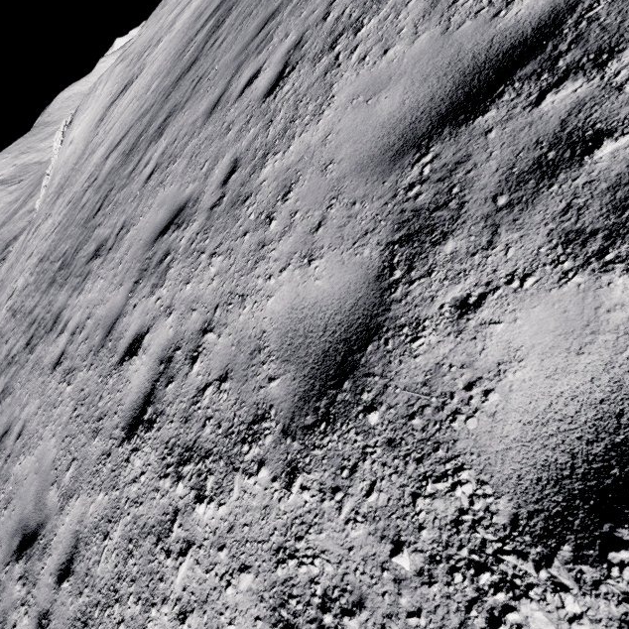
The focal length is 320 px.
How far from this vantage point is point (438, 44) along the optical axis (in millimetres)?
2170

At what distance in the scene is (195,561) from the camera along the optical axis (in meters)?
1.80

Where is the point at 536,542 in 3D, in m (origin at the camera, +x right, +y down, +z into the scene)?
(0.67, 0.69, 0.96)

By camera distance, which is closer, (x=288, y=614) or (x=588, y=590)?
(x=588, y=590)

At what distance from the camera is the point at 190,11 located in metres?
18.8

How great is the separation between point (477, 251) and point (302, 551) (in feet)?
5.09

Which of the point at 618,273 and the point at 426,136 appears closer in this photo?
the point at 618,273

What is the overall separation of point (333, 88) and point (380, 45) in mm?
487

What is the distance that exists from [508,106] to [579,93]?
0.96 feet

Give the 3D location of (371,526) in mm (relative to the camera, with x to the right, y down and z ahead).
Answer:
(229, 850, 1274)

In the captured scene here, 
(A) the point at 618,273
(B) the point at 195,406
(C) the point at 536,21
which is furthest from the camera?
(B) the point at 195,406

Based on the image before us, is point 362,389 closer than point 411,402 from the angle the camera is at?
No

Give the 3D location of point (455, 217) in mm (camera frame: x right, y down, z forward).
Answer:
(690, -471, 1551)

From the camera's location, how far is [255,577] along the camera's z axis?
4.99ft

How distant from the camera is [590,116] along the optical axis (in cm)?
132

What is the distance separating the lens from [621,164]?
1.18m

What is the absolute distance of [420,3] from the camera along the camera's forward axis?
2516 millimetres

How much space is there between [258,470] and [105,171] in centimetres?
1467

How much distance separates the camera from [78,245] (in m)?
9.32

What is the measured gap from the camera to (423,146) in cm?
188

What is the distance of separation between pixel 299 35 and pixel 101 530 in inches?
228

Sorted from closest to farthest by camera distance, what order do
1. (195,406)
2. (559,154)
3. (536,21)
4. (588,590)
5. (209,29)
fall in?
1. (588,590)
2. (559,154)
3. (536,21)
4. (195,406)
5. (209,29)

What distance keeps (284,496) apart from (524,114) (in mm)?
2200
